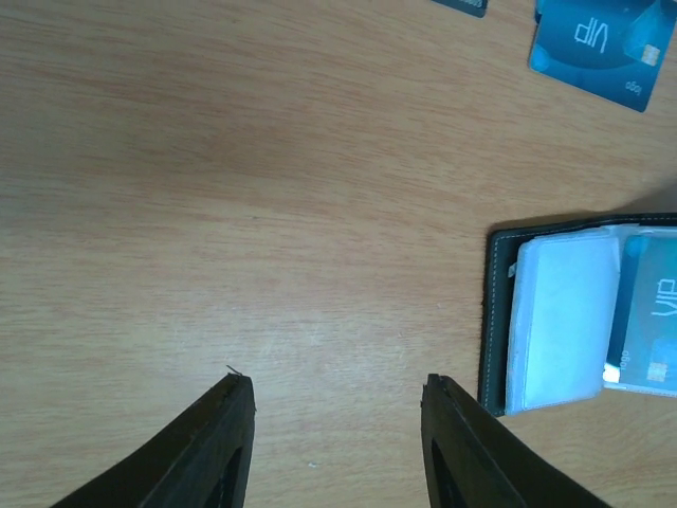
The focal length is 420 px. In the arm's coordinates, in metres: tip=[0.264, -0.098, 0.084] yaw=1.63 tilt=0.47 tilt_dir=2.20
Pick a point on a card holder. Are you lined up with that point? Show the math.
Card holder: pixel (504, 243)
Where the gripper would land: (263, 299)
Gap right in the image ~ 0.116 m
Gap up in the image ~ 0.015 m
Image right, in the arm's axes = (cos(yaw), sin(yaw)) = (cos(1.63), sin(1.63)) = (-0.059, 0.998)
Image up, in the arm's axes = (-sin(yaw), cos(yaw)) = (-0.998, -0.059)
Move = gap right * image right + gap up * image up = 0.116 * (-0.059, 0.998) + 0.015 * (-0.998, -0.059) = (-0.022, 0.115) m
Target = tip + move = (0.264, -0.098) + (-0.022, 0.115) = (0.242, 0.017) m
Distance to move = sqrt((-0.022)**2 + 0.115**2) = 0.117 m
Lined up (within 0.02 m)? 0.117 >= 0.02, so no
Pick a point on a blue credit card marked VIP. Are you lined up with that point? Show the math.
Blue credit card marked VIP: pixel (603, 47)
Where the gripper would land: (263, 299)
Gap right in the image ~ 0.168 m
Gap up in the image ~ 0.109 m
Image right, in the arm's axes = (cos(yaw), sin(yaw)) = (cos(1.63), sin(1.63)) = (-0.059, 0.998)
Image up, in the arm's axes = (-sin(yaw), cos(yaw)) = (-0.998, -0.059)
Move = gap right * image right + gap up * image up = 0.168 * (-0.059, 0.998) + 0.109 * (-0.998, -0.059) = (-0.119, 0.161) m
Target = tip + move = (0.264, -0.098) + (-0.119, 0.161) = (0.145, 0.063) m
Distance to move = sqrt((-0.119)**2 + 0.161**2) = 0.200 m
Lined up (within 0.02 m)? 0.200 >= 0.02, so no
